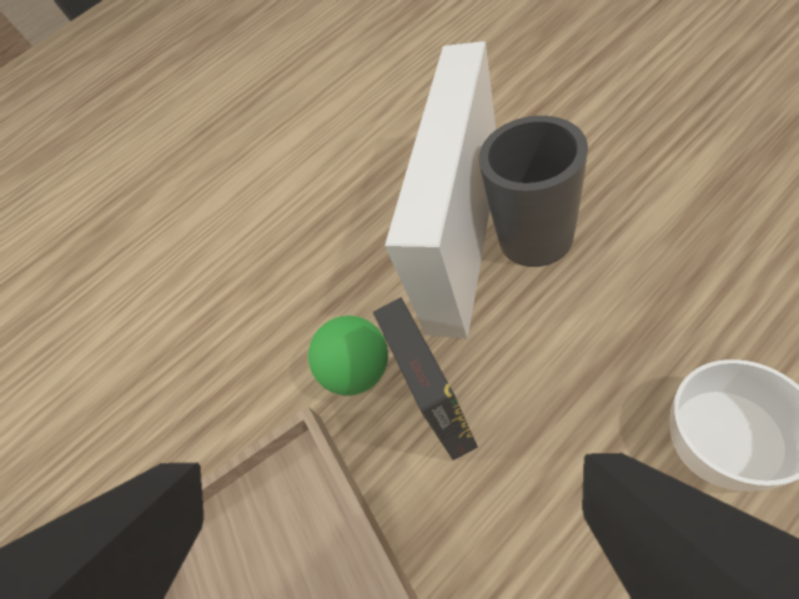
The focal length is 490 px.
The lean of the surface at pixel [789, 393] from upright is 3°.
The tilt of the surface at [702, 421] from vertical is 90°.
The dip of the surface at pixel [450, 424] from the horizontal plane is 90°.
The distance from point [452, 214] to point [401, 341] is 0.061 metres.
